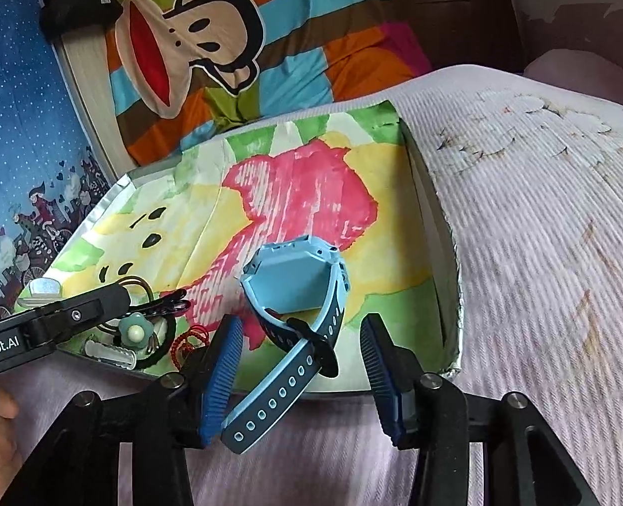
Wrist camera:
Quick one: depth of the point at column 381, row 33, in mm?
Somewhere near 990mm.
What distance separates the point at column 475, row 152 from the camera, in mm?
It's 216mm away.
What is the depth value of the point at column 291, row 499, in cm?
Around 9.9cm.
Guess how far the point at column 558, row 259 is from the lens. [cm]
Its depth is about 13.1cm.
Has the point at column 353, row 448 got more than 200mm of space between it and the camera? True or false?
false
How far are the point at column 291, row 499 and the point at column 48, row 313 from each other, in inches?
Estimated: 5.3in.
